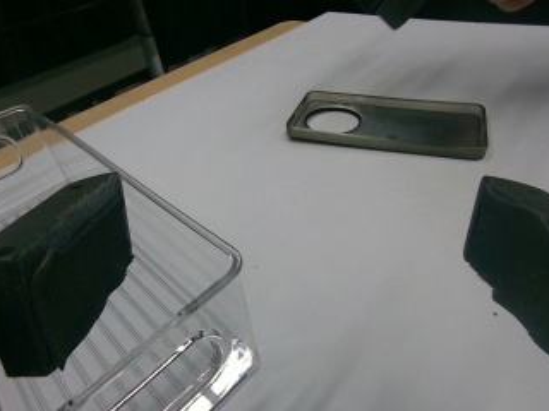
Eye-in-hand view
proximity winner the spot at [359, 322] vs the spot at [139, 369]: the spot at [139, 369]
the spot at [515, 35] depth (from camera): 0.481 m
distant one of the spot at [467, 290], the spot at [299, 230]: the spot at [299, 230]
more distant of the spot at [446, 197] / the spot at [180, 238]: the spot at [446, 197]
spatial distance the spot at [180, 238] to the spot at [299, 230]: 0.098 m
